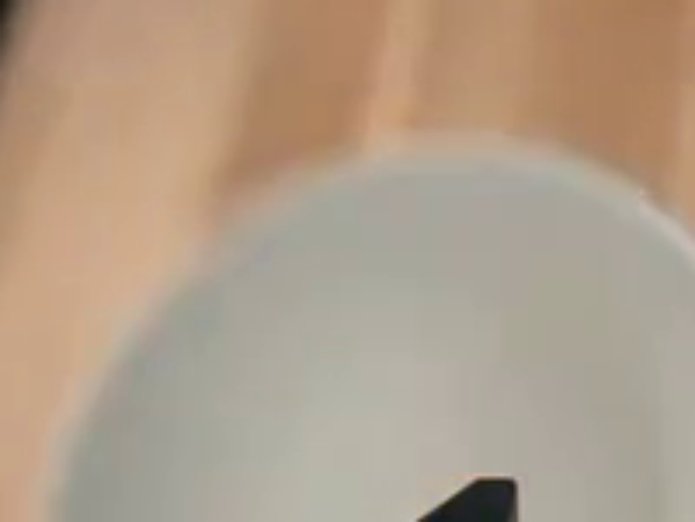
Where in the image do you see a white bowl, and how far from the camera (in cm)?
(272, 461), 26.6 cm

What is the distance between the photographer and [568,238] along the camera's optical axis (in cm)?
23.1

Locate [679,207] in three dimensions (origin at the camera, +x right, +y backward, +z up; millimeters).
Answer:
(85, -278, 14)

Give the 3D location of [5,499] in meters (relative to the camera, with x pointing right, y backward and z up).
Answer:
(-0.092, -0.336, -0.067)

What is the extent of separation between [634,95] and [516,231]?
8.2 cm

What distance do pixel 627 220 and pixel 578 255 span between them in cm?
2.2

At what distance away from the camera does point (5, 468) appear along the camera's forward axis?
0.34 metres

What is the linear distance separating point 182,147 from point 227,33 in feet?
0.14

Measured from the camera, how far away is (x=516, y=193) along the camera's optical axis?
0.23m

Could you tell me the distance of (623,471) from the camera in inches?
10.09

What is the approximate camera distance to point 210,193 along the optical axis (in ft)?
1.15

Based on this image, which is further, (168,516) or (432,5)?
(432,5)

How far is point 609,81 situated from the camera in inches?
11.95

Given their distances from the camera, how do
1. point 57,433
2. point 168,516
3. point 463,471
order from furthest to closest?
point 57,433, point 463,471, point 168,516

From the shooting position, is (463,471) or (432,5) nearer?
(463,471)

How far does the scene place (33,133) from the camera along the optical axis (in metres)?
0.39

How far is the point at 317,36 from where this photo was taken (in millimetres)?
358

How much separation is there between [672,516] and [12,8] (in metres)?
0.30
